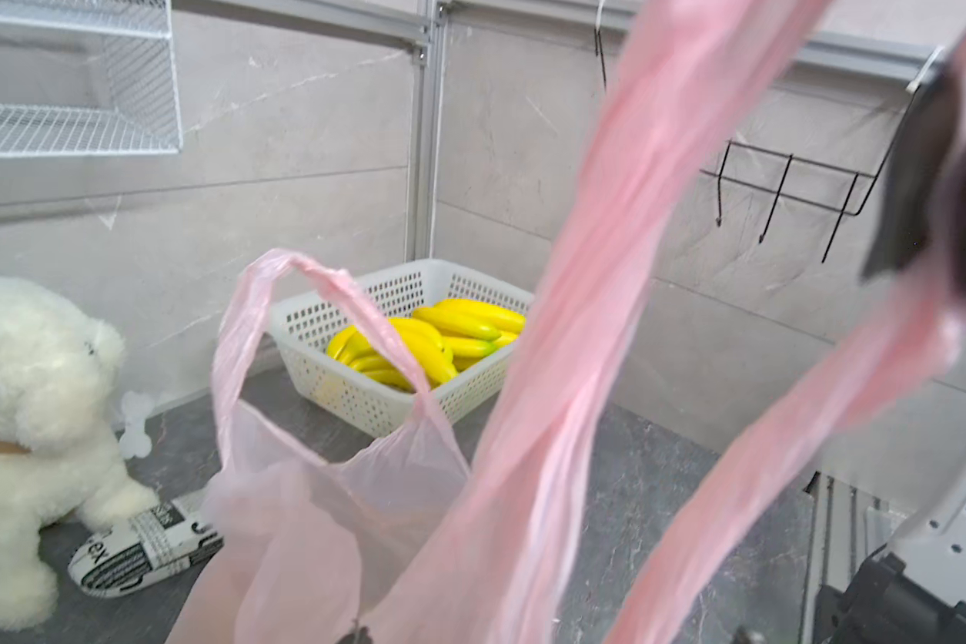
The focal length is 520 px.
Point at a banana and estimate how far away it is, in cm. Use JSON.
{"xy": [446, 320], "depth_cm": 73.0}
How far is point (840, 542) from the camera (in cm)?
62.7
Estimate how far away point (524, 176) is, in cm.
81.3
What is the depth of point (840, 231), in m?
0.63
